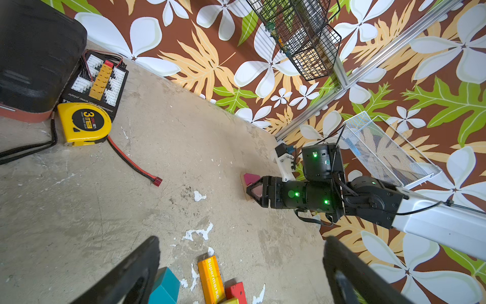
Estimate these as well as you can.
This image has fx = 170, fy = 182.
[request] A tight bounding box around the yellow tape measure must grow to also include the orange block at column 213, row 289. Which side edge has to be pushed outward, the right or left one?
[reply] Right.
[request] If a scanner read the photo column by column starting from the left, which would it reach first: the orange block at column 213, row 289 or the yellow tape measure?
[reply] The yellow tape measure.
